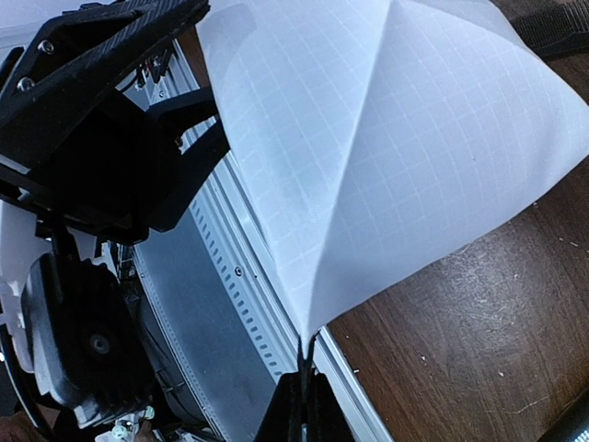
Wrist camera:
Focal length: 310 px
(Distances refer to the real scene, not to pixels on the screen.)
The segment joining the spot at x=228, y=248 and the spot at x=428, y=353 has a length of 22.6cm.
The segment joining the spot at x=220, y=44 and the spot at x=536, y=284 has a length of 17.6cm.
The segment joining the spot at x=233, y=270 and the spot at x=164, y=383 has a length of 69.7cm.
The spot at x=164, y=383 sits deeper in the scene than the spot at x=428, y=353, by 59.4cm.
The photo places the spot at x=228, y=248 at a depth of 32.9cm.
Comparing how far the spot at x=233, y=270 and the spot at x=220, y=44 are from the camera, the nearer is the spot at x=220, y=44.
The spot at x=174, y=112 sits 13.7cm from the camera.
